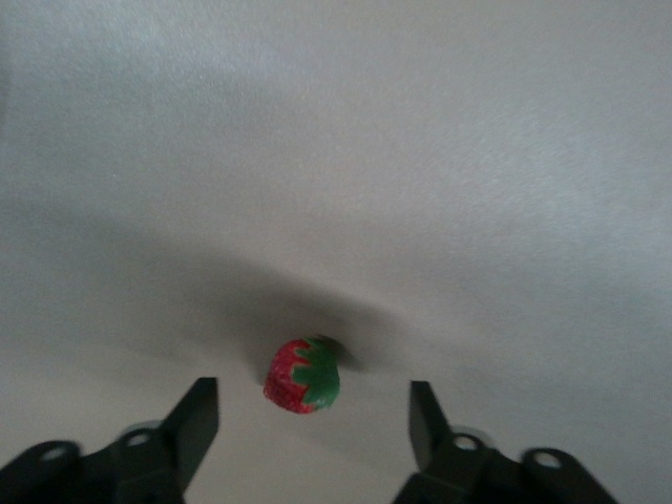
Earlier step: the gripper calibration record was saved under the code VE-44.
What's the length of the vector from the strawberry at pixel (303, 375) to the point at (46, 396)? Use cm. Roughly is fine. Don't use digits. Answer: Thirteen centimetres.
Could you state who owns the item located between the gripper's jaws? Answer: The owner of that item cannot be determined from the photo.
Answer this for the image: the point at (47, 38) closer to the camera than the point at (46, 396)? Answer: Yes.
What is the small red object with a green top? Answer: It appears to be a strawberry, possibly an artificial one.
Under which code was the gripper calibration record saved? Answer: The code VE-44.
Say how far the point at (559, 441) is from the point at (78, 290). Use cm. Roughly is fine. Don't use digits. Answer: Twenty-four centimetres.
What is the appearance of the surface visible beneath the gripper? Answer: It is a plain, pale grey surface with soft shadows across it.
